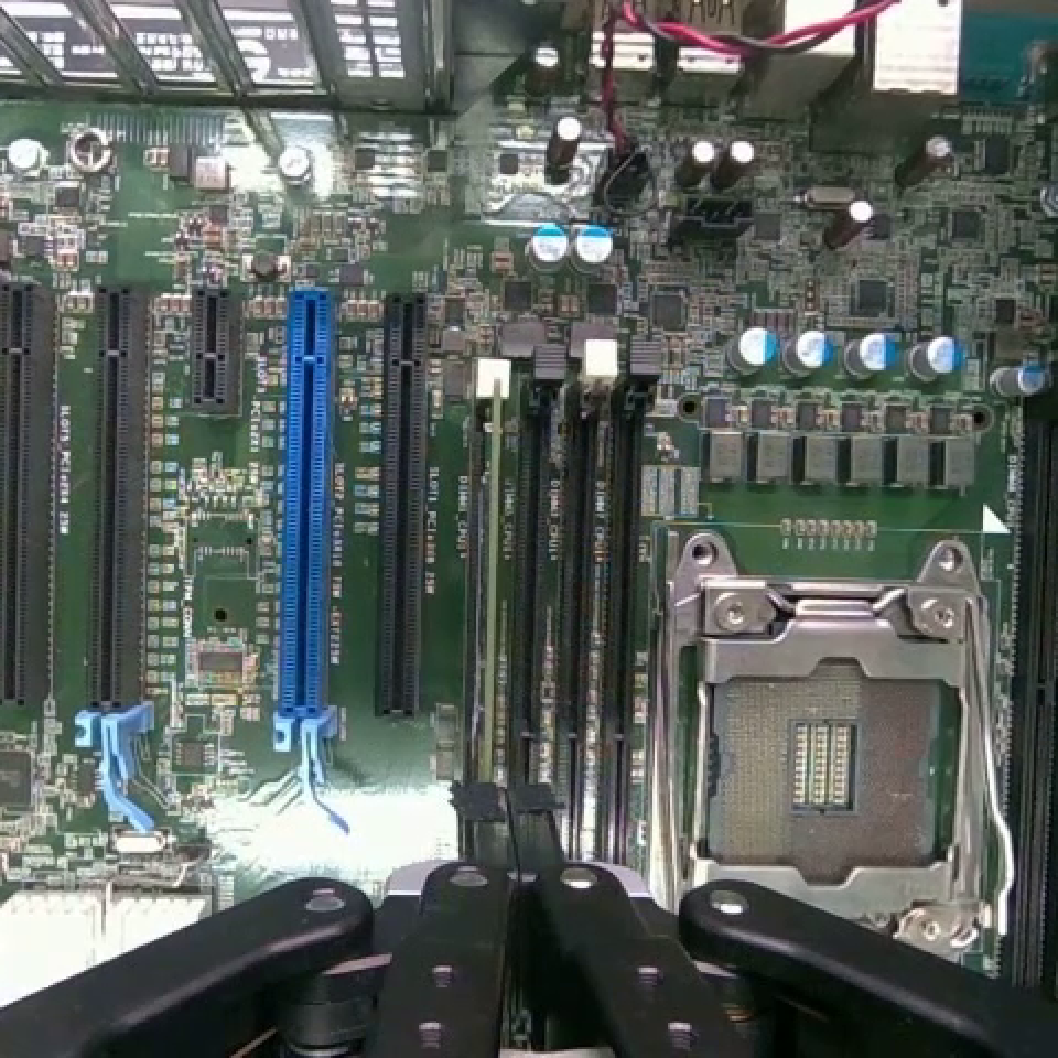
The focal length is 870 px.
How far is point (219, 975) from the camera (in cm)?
8.5
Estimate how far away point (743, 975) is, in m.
0.097
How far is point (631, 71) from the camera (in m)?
0.178
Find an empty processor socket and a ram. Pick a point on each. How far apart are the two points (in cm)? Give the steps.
Empty processor socket: pixel (827, 761), depth: about 19.2 cm
Ram: pixel (483, 596), depth: about 19.2 cm
Gap in the image plane: about 8.5 cm
Depth gap = 19.2 - 19.2 = 0.0 cm
Distance = sqrt(gap in the image plane^2 + depth gap^2) = sqrt(8.5^2 + 0.0^2) = 8.5 cm
